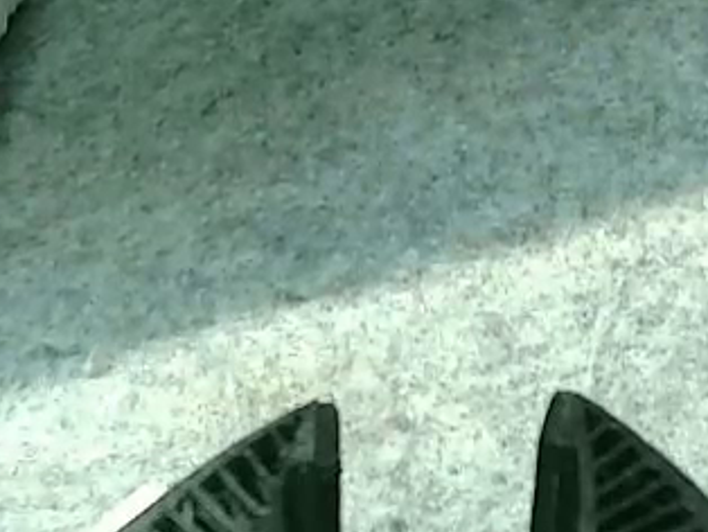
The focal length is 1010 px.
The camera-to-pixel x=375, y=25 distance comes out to 10 inches.
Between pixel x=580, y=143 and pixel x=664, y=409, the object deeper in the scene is pixel x=580, y=143.
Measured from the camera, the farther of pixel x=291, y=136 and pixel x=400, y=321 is pixel x=291, y=136.
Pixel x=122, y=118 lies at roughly 10 inches from the camera.
